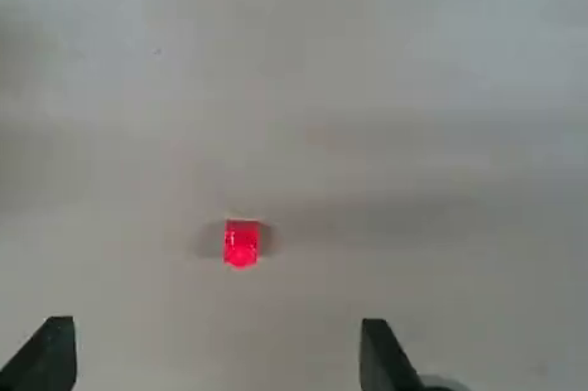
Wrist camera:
Wider than 0.5 inches? I mean the small red plastic block at (240, 247). -> yes
What's the range from the camera to the small red plastic block at (240, 247)? Round it. Say it as you would aloud. -> seventeen inches
